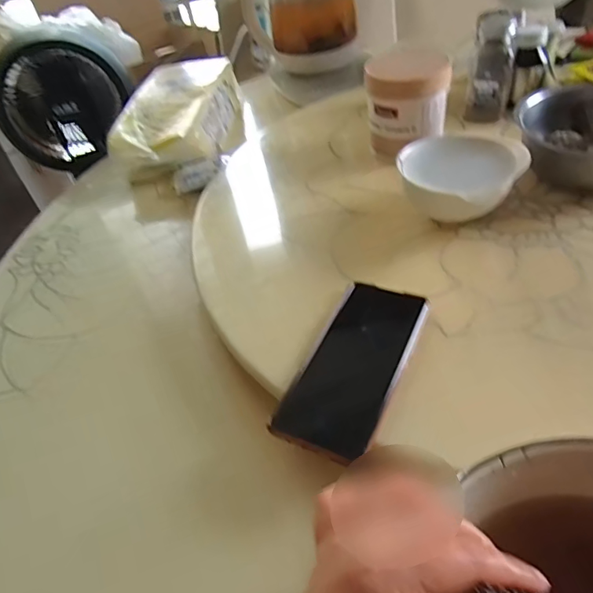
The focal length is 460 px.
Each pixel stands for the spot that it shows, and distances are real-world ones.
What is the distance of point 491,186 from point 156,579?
436 mm

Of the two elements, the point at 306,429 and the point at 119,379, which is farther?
the point at 119,379

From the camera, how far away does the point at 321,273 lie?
0.452m

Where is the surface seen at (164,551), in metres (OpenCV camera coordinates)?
(-0.105, 0.203, 0.369)

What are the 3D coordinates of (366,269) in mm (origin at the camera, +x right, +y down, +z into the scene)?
(68, -26, 445)

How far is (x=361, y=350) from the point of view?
0.371 metres

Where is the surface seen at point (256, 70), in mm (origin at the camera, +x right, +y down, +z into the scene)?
(-94, -526, 1077)

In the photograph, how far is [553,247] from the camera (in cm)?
42.9

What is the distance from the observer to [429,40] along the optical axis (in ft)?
3.684

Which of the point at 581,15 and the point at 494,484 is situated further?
the point at 581,15

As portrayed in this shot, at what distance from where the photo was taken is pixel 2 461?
1.274 ft

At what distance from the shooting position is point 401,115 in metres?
0.524

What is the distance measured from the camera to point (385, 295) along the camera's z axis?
401 mm

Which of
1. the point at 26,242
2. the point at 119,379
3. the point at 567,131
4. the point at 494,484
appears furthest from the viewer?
the point at 26,242

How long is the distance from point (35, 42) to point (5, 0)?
70.1cm

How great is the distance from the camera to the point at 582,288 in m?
0.389

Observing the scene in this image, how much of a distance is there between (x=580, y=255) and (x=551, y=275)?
4.0 cm

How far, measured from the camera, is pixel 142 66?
1253mm

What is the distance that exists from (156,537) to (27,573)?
91mm

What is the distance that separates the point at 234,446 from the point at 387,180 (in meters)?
0.340

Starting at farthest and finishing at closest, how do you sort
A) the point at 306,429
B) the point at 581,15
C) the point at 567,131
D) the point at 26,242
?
the point at 581,15 > the point at 26,242 > the point at 567,131 > the point at 306,429

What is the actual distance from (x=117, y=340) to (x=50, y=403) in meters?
0.087

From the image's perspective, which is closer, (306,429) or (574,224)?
(306,429)
